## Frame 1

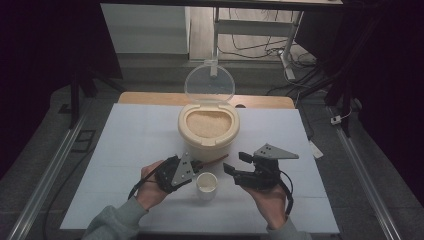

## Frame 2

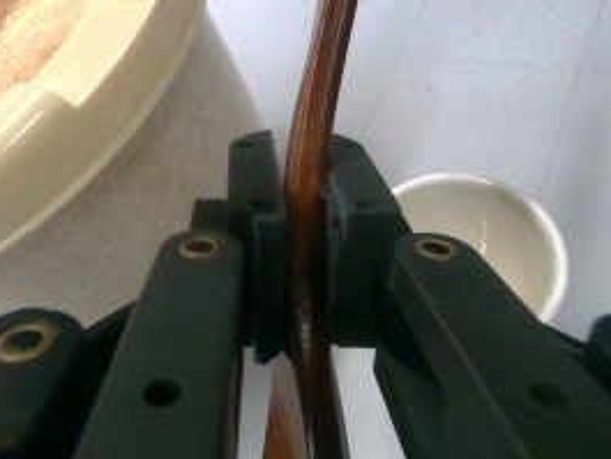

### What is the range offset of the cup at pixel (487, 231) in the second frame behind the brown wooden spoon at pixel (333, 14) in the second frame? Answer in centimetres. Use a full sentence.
Measured from the camera, the cup at pixel (487, 231) in the second frame sits behind the brown wooden spoon at pixel (333, 14) in the second frame by 8.5 centimetres.

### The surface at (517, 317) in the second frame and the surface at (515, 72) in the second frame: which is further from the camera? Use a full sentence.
Checking the surface at (517, 317) in the second frame against the surface at (515, 72) in the second frame, the farther from the camera turns out to be the surface at (515, 72) in the second frame.

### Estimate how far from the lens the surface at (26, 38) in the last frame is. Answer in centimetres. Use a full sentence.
The camera's distance to the surface at (26, 38) in the last frame comes out to 19.8 centimetres.

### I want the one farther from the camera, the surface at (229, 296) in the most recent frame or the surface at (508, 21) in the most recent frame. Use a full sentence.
From the camera's viewpoint, the farther of the surface at (229, 296) in the most recent frame and the surface at (508, 21) in the most recent frame is the surface at (508, 21) in the most recent frame.

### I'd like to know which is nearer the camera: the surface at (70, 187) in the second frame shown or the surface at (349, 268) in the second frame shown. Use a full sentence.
Of the surface at (70, 187) in the second frame shown and the surface at (349, 268) in the second frame shown, the shallower in depth is the surface at (349, 268) in the second frame shown.

